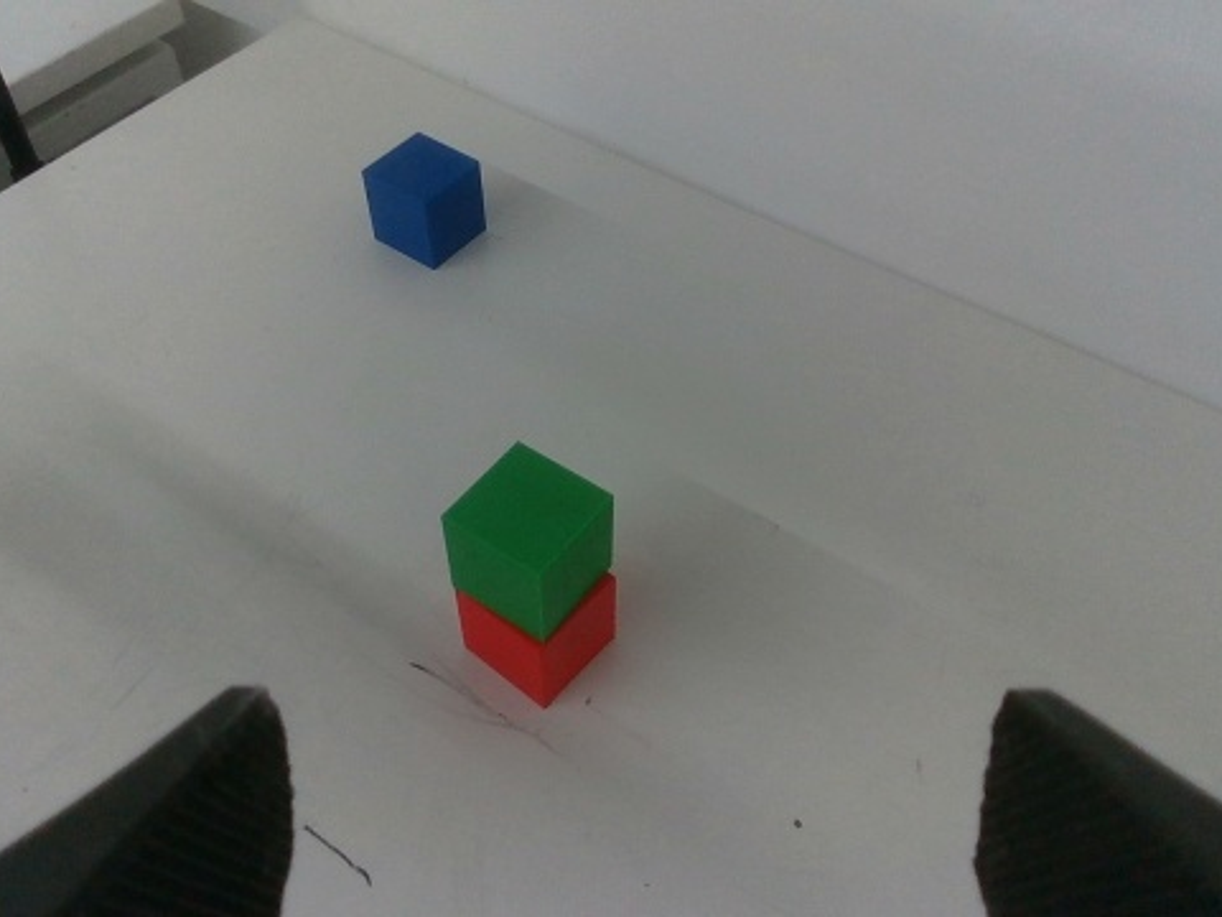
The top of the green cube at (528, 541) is 0.10 meters above the table.
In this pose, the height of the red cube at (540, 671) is 0.05 meters.
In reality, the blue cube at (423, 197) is 0.08 meters wide.
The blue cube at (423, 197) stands 0.05 meters high.
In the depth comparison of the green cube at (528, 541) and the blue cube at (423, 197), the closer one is the green cube.
